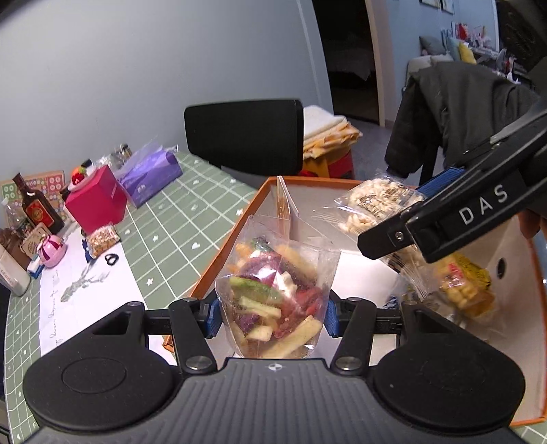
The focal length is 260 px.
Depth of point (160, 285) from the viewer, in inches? 14.6 in
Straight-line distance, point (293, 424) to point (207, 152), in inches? 28.9 in
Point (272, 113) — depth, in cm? 51.0 cm
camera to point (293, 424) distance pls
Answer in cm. 4.1 cm
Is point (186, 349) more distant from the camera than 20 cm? no
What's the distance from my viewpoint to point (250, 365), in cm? 6.0 cm
